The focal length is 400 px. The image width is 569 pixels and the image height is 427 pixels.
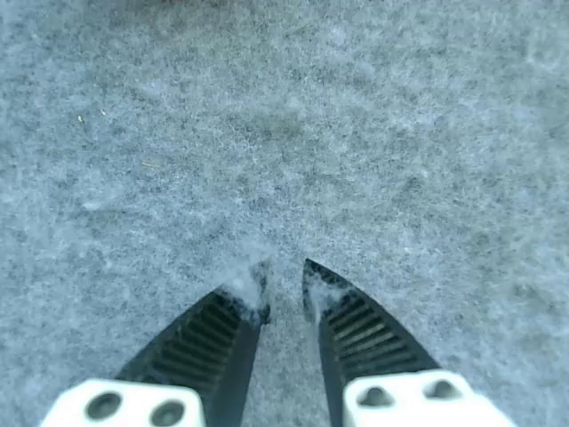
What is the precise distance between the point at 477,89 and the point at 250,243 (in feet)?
0.301

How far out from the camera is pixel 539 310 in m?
0.128

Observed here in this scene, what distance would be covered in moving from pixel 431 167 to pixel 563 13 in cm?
7.0

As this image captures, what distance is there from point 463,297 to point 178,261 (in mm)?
95

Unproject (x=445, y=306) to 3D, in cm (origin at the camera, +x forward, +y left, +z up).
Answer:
(13.0, -5.2, -3.0)

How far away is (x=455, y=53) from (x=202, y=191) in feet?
0.320

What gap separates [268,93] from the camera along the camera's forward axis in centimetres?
13.9

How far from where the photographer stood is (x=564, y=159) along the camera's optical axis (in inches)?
5.16

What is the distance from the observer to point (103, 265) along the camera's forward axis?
0.138m

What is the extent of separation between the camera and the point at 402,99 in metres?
0.136

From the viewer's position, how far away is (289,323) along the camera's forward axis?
5.22 inches

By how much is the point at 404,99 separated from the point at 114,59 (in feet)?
0.336

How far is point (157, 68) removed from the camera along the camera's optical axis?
142 millimetres

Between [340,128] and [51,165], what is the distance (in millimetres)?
102

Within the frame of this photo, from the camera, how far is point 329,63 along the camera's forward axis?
0.454ft

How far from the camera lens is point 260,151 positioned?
13.7 cm

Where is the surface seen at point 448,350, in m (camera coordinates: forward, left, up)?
(0.129, -0.053, -0.044)

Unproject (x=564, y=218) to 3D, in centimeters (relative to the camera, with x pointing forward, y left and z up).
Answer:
(13.0, -9.1, -0.2)
